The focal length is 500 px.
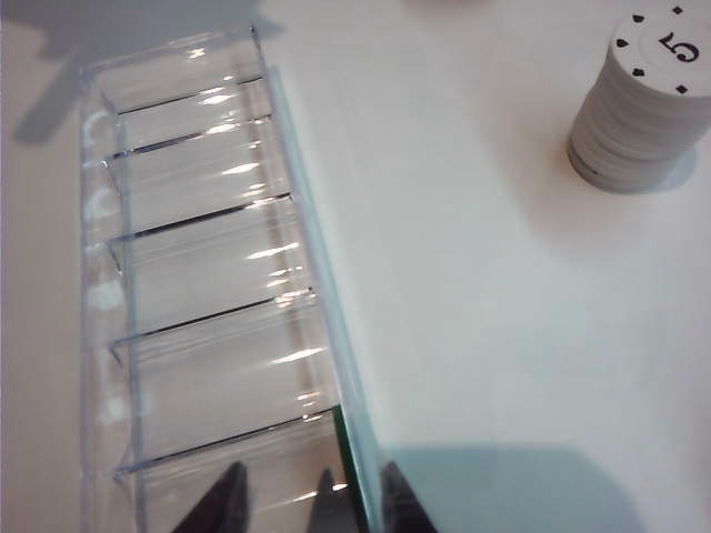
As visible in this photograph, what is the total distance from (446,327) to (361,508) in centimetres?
6.3

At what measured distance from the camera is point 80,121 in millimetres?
232

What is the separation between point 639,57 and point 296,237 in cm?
12.7

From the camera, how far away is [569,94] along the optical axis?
0.214 metres

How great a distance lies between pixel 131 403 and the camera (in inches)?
6.74

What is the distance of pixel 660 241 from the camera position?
0.180m

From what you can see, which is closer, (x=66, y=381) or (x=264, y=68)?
(x=66, y=381)

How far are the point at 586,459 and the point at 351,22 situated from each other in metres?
0.214

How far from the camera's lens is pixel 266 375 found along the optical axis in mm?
171

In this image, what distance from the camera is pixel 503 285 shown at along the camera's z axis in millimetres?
178

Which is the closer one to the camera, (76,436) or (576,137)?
(76,436)

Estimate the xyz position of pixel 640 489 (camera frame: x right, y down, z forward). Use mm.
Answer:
(80, 65, 146)

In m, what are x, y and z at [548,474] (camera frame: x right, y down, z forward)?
(0.055, 0.062, 0.150)

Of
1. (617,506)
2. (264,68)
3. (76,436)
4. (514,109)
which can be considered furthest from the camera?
(264,68)

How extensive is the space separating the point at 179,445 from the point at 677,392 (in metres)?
0.157

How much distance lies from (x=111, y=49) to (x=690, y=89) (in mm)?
251

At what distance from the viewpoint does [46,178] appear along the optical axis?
21.9 cm

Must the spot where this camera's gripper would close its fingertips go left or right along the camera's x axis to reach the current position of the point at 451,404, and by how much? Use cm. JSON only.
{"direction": "right", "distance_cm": 3.8}

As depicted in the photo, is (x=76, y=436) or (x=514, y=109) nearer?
(x=76, y=436)

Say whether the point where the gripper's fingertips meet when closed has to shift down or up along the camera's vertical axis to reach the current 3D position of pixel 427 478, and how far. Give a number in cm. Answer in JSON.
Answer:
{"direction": "down", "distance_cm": 2.7}

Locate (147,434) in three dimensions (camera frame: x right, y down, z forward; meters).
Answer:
(-0.070, 0.056, 0.166)

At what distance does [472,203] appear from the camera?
0.195m

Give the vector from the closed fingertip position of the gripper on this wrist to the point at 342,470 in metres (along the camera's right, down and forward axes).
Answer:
(0.003, 0.026, 0.060)

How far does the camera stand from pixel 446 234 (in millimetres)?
190

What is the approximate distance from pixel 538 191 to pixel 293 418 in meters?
0.123

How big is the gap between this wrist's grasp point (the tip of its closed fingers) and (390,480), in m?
0.066

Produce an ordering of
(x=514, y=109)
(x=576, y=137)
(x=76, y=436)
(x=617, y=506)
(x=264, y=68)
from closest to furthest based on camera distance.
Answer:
(x=617, y=506) < (x=76, y=436) < (x=576, y=137) < (x=514, y=109) < (x=264, y=68)
